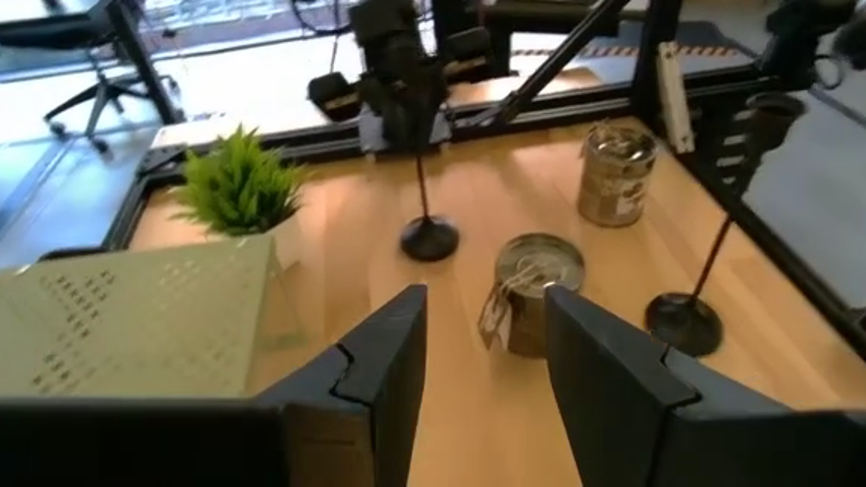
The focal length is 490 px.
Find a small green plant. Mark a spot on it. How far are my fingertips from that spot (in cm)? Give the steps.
Where the fingertips would meet: pixel (484, 306), depth ≈ 11.0 cm
Small green plant: pixel (239, 196), depth ≈ 46.4 cm
Ahead = object depth − fingertip depth = 46.4 − 11.0 = 35.4 cm
Right of the fingertips ≈ -20.0 cm
Down from the fingertips ≈ -4.3 cm
Straight-line distance = √(ahead² + right² + down²) = √(35.4² + (-20.0)² + (-4.3)²) = 40.9 cm
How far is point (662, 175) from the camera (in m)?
0.633
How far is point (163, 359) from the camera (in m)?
0.309
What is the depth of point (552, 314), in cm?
9.7
